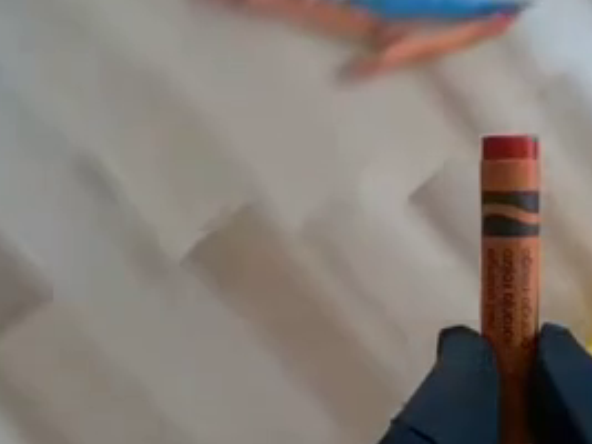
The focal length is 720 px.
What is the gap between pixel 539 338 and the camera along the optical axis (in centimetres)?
9.7

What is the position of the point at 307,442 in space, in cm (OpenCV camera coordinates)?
(0.6, 9.5, 31.5)

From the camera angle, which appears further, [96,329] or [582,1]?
[582,1]

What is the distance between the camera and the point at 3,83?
0.30 meters

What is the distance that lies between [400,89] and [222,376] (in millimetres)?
150

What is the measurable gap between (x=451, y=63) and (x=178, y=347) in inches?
7.06

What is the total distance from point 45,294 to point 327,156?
0.12 m

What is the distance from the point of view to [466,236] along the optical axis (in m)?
0.34

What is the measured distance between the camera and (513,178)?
0.312 ft

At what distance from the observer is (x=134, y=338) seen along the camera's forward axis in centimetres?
30.4

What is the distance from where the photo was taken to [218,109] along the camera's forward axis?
318 mm

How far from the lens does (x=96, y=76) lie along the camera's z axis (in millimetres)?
309

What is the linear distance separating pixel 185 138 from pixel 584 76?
0.671ft

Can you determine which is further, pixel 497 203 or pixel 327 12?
pixel 327 12

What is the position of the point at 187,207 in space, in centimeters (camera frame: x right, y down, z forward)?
(-4.2, -0.6, 31.2)

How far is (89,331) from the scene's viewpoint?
30.0cm

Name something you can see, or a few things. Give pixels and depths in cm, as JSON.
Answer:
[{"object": "orange crayon", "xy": [508, 318], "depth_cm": 9.6}]
